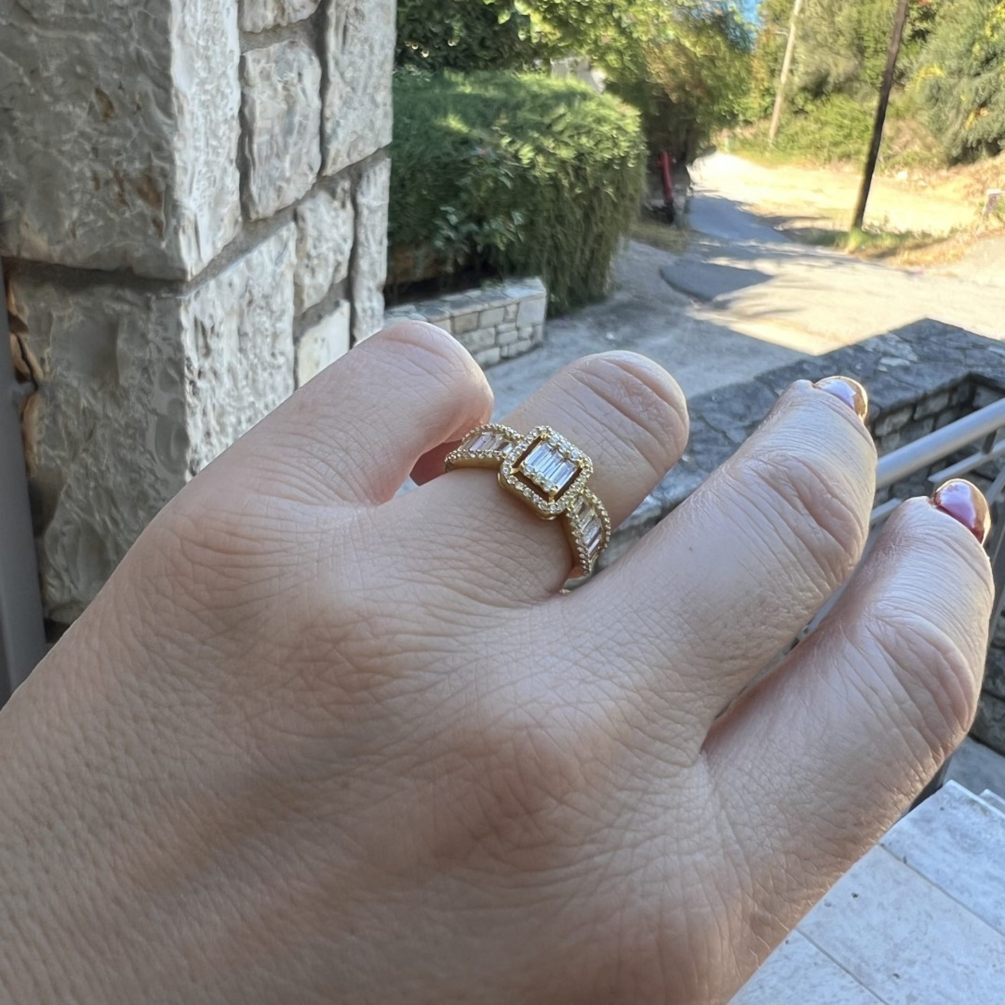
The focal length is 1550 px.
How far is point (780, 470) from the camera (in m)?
0.19
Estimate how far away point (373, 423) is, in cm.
19.0
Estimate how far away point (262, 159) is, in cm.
25.5
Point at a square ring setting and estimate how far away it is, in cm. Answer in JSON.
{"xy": [545, 471], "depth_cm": 18.1}
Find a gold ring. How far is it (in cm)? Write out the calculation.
Pixel: (542, 482)
Opposite edges: (478, 426), (609, 540)
Span in pixels = sqrt((609 - 478)**2 + (540 - 426)**2) = 174 px
Actual span ~ 2.1 cm
Depth = focal length * actual span / span in pixels = 1550 * 2.1 / 174 = 18.7 cm
